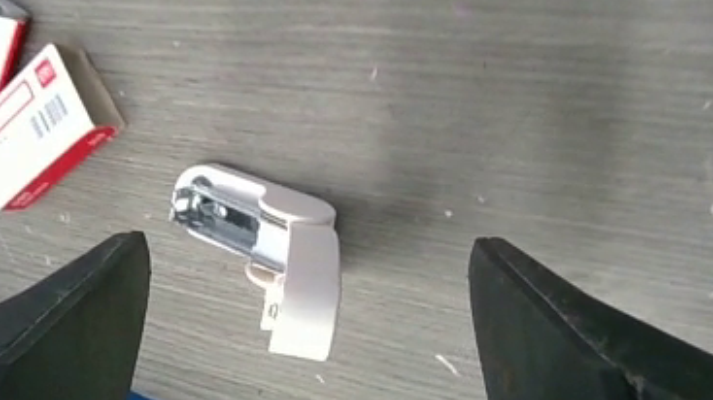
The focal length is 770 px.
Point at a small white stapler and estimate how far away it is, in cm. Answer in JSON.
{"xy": [265, 222], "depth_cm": 25.4}
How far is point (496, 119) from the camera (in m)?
0.234
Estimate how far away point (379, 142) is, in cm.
25.2
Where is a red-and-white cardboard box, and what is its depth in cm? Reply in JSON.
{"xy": [53, 113], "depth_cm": 29.3}
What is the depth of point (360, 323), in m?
0.264
